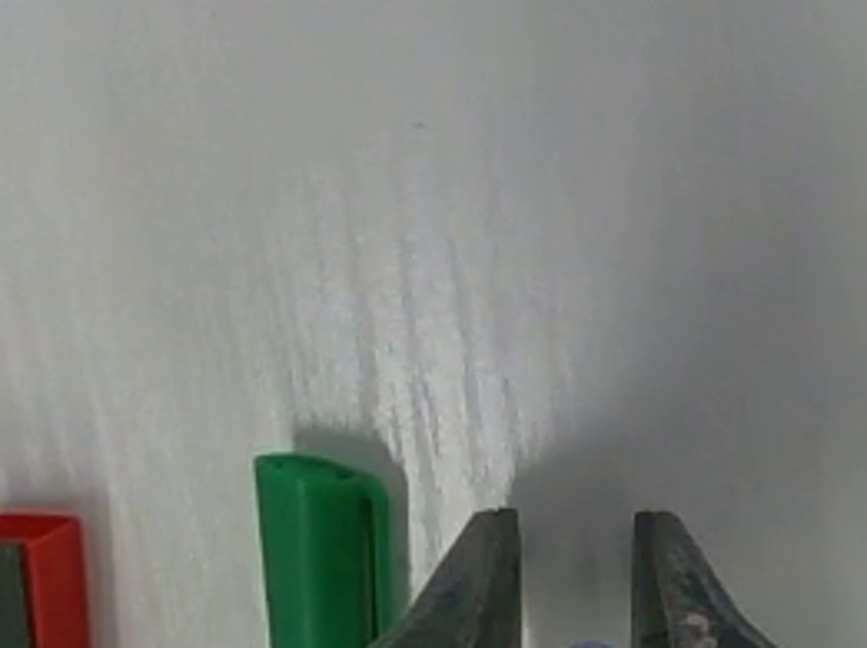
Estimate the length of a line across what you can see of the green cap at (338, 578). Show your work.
True size ≈ 1.4 cm
Edges: (268, 585), (393, 573)
Apparent size = √((393 − 268)² + (585 − 573)²) = 126 px
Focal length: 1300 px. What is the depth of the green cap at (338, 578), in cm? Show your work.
Distance from the camera = focal length × true size / apparent size = 1300 × 1.4 / 126 = 14.4 cm
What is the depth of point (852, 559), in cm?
14.7
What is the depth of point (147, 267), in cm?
15.2
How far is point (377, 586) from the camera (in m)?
0.151
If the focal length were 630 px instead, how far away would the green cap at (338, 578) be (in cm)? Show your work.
Distance from the camera = focal length × true size / apparent size = 630 × 1.4 / 126 = 7.0 cm
